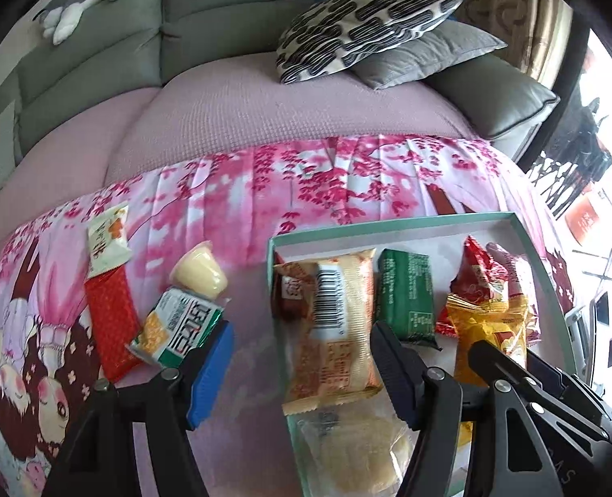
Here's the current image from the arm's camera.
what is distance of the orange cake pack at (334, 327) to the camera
12.3 cm
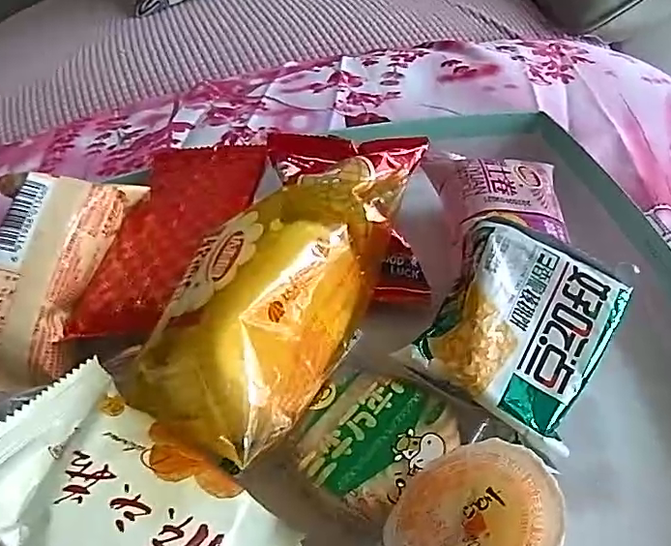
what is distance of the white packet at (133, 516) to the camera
12.9 cm
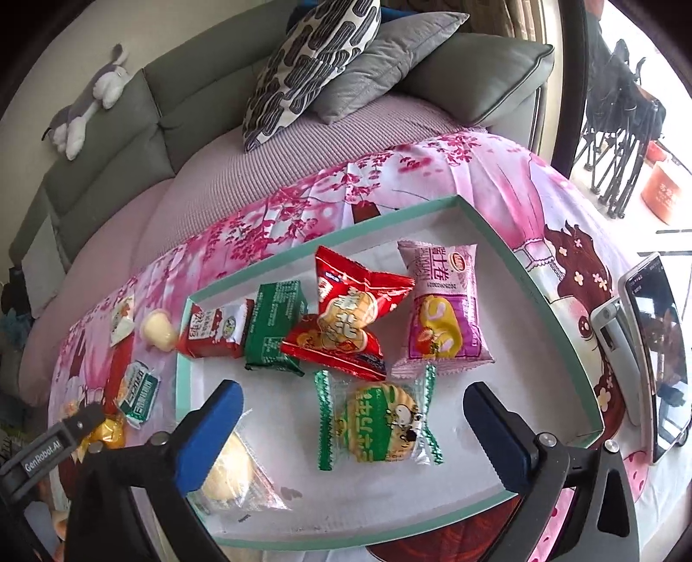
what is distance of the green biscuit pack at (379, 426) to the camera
14.3 cm
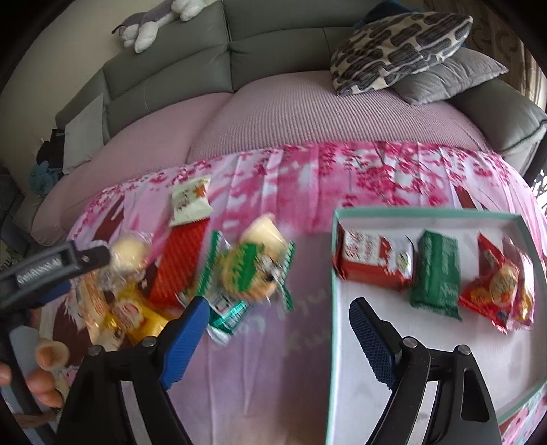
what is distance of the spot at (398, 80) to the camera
31.5 cm
